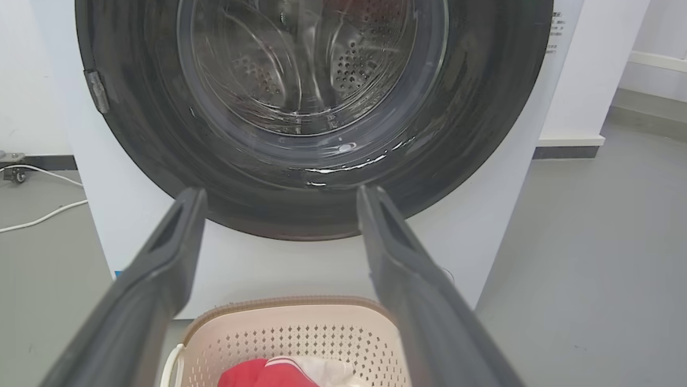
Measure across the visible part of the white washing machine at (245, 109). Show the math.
Real span ≈ 59.1 cm
Edge pixels: (64, 109), (546, 109)
Span in pixels = 546 - 64 = 482 px
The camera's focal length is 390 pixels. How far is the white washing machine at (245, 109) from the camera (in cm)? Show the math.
Depth = focal length · real span / span in pixels = 390 · 59.1 / 482 = 47.8 cm
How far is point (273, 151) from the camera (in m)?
0.515
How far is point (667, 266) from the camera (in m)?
0.787
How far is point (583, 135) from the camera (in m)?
1.160
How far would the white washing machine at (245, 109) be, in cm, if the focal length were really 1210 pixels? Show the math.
Depth = focal length · real span / span in pixels = 1210 · 59.1 / 482 = 148.4 cm
